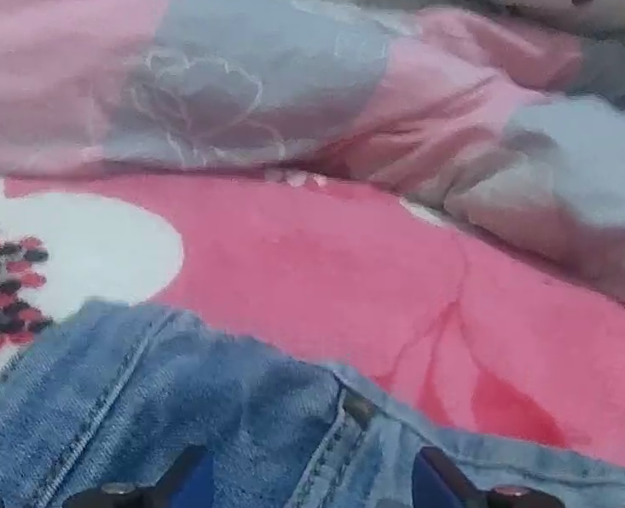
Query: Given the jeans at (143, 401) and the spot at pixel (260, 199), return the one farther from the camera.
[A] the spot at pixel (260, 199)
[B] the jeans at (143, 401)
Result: A
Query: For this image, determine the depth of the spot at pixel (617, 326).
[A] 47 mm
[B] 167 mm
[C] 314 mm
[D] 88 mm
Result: C
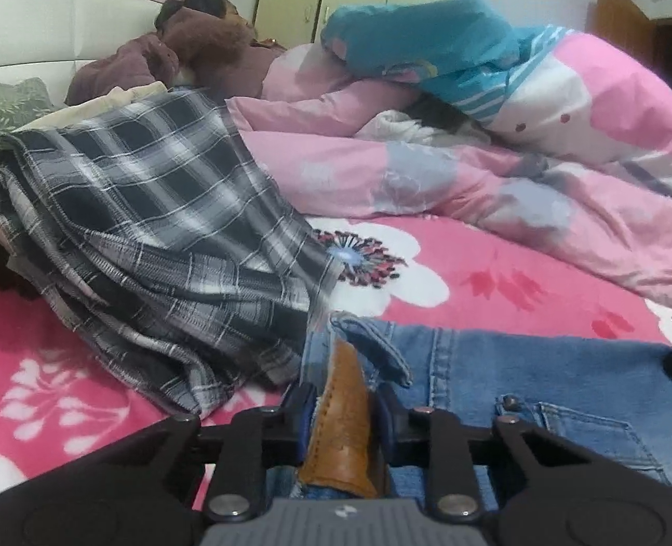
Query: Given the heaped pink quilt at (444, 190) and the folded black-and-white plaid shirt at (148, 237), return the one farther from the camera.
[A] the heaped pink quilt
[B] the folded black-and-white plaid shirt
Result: A
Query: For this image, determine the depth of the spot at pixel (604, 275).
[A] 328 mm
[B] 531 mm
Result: B
